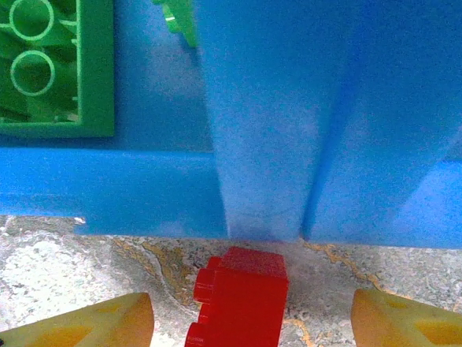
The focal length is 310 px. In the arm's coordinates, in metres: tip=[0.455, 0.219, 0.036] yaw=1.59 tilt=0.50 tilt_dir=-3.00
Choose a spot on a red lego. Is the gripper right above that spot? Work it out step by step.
Red lego: pixel (241, 315)
Going straight down, the gripper lands at: (253, 306)
Error right in the picture ~ -0.002 m
Error up in the picture ~ 0.002 m
Picture right, in the arm's axes = (cos(yaw), sin(yaw)) = (cos(1.59), sin(1.59)) = (-0.019, 1.000)
Picture up, in the arm's axes = (-sin(yaw), cos(yaw)) = (-1.000, -0.019)
Move = error right * picture right + error up * picture up = -0.002 * (-0.019, 1.000) + 0.002 * (-1.000, -0.019) = (-0.002, -0.002) m
Target = tip + move = (0.455, 0.219) + (-0.002, -0.002) = (0.453, 0.217) m
Distance to move = sqrt((-0.002)**2 + (-0.002)**2) = 0.003 m
Lined up (within 0.02 m)? 0.003 < 0.02, so yes
